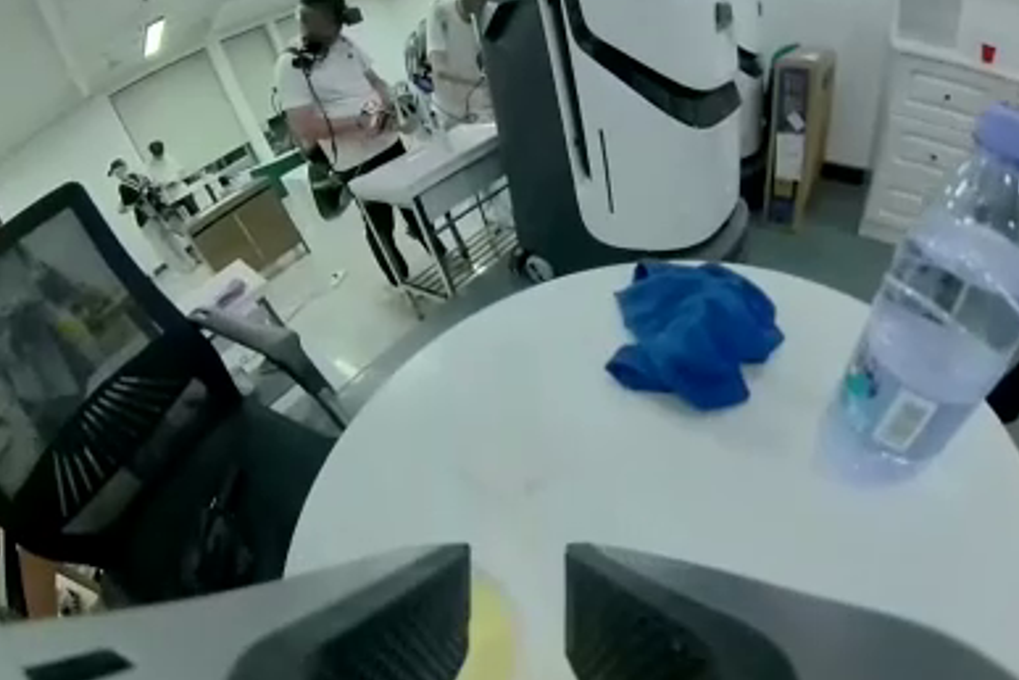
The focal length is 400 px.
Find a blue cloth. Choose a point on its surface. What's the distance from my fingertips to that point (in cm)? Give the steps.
Where the fingertips would meet: at (492, 536), depth ≈ 10.7 cm
Blue cloth: at (691, 325), depth ≈ 24.1 cm
Ahead = object depth - fingertip depth = 24.1 - 10.7 = 13.4 cm
Right of the fingertips ≈ 11.8 cm
Down from the fingertips ≈ -6.8 cm
Straight-line distance = √(ahead² + right² + down²) = √(13.4² + 11.8² + (-6.8)²) = 19.1 cm
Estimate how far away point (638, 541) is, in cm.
19.5
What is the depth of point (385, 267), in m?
2.01
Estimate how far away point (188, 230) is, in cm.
233.7
